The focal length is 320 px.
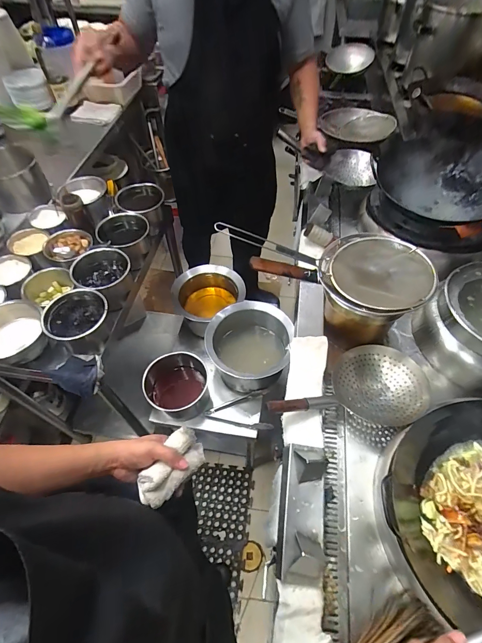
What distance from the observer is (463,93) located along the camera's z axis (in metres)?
1.20

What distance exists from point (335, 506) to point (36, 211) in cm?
116.5

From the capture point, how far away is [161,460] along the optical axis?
0.51 meters

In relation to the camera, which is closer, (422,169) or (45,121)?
(45,121)

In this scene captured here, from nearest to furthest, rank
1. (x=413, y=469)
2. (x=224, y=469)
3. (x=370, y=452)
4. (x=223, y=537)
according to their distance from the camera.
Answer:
(x=413, y=469)
(x=370, y=452)
(x=223, y=537)
(x=224, y=469)

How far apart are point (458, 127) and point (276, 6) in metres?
0.67

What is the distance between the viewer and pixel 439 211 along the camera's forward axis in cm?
104.5

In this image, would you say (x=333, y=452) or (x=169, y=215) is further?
(x=169, y=215)

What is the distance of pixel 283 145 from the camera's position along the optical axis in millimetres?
1877

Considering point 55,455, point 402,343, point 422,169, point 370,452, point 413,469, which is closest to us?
point 55,455

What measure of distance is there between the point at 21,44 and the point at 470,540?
1.78 meters

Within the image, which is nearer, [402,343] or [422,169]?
[402,343]

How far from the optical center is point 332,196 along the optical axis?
4.089ft

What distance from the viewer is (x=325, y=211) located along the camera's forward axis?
1041 mm

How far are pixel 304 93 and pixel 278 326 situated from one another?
70.2cm

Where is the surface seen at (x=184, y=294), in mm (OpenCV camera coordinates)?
(-213, -97, 1233)

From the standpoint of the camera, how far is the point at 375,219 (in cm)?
107.2

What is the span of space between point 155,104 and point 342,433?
5.098 ft

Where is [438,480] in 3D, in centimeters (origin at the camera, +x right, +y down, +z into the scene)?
(40.7, 33.0, 62.5)

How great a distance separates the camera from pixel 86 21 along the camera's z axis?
123.9cm

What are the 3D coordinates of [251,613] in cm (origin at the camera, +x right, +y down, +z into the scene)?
(3.9, 108.6, 111.3)

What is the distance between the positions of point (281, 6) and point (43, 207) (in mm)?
846

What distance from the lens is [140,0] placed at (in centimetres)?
73.7
